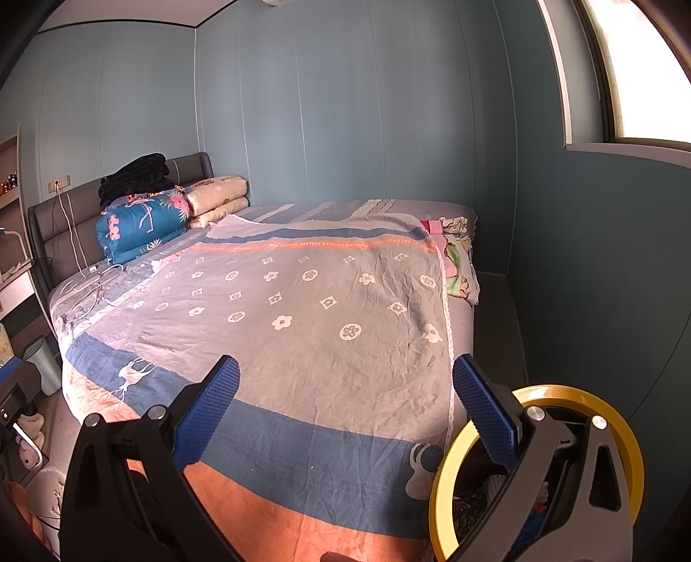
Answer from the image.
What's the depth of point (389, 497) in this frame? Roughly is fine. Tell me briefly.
Around 9 inches.
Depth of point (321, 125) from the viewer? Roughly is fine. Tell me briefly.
Somewhere near 66 inches.
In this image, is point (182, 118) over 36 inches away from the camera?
yes
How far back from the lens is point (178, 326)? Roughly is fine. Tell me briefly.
Roughly 23 inches.
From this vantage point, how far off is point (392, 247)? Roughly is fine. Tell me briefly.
Around 31 inches.
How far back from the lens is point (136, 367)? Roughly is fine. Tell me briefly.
The camera is 17 inches from point (136, 367).
